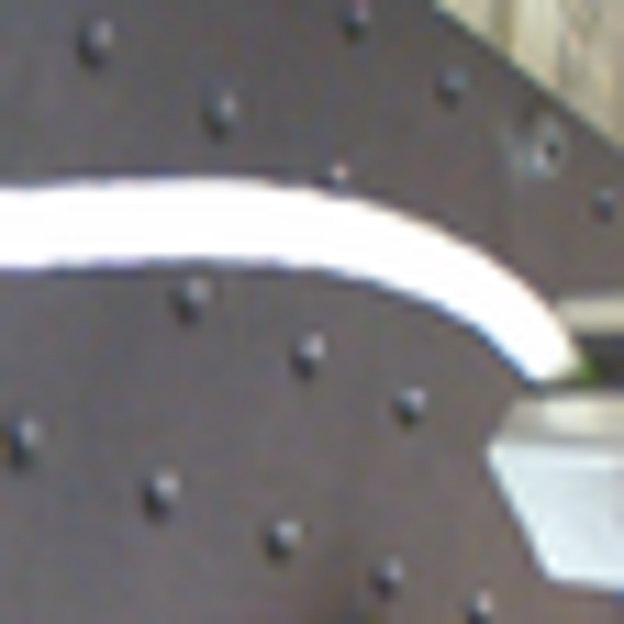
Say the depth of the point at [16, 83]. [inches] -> Its depth is about 7.0 inches.
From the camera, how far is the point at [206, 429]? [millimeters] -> Roughly 196 millimeters.
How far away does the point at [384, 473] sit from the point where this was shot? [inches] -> 8.6 inches, roughly.
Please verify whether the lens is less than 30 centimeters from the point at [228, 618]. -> Yes
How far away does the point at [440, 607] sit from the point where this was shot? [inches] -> 8.9 inches or so.
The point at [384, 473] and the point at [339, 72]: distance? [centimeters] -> About 5.6 centimeters apart.
